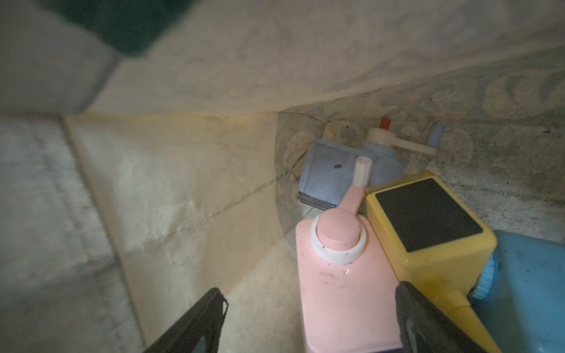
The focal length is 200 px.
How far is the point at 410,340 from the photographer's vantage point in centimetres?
7.8

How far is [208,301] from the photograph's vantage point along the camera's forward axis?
0.290 ft

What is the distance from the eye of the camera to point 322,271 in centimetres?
12.6

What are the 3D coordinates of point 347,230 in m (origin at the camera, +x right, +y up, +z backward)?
(0.040, -0.031, -0.128)

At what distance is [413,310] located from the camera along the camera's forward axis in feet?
0.240

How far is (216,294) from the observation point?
9.6 centimetres

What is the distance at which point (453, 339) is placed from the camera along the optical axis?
0.057m

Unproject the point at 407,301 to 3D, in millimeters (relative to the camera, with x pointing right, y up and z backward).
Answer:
(47, -45, -78)

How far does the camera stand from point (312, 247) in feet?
0.445

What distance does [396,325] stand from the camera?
0.103 metres

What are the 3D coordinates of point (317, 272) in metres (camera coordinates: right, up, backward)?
(0.019, -0.055, -0.126)

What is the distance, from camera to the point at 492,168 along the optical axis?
8.53 inches
